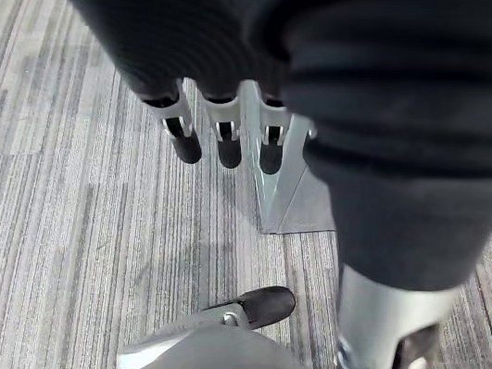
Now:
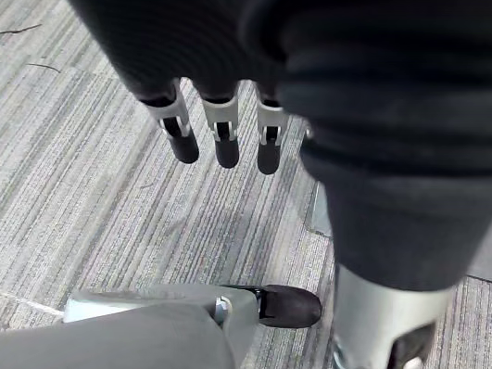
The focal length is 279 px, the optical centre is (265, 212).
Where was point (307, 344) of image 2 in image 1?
[292, 331]
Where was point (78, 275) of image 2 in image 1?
[66, 351]
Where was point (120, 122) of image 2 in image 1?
[55, 194]
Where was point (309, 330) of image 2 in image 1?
[290, 318]
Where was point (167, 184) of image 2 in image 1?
[121, 237]
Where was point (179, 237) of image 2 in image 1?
[149, 282]
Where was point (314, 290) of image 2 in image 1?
[284, 283]
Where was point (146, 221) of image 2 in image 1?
[113, 277]
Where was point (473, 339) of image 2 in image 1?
hidden
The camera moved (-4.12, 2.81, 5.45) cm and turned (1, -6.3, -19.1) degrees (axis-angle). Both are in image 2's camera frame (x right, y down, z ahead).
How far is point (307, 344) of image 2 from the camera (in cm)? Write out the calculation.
Match in image 1: (292, 331)
Lens distortion: small
Corrected for the turn = (292, 331) rotated by (-1, 6.3, 19.1) degrees = (281, 345)
Shift in x = 281 − 307 = -26 px
Pixels from centre = 281 − 265 = 16 px
Depth = (focal length × move right − pixels from centre × move ahead) ÷ shift = (279 × (-4.12) − 16 × 5.45) ÷ (-26) = (-1149.48 − 87.2) ÷ (-26) = -1236.68 ÷ (-26) = 47.6 cm
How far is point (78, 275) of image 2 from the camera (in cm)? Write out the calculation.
Match in image 1: (66, 351)
Lens distortion: small
Corrected for the turn = (66, 351) rotated by (-1, 6.3, 19.1) degrees = (76, 283)
Shift in y = 283 − 275 = 8 px, too small to triangulate
Depth by eye ≈ 49.7 cm
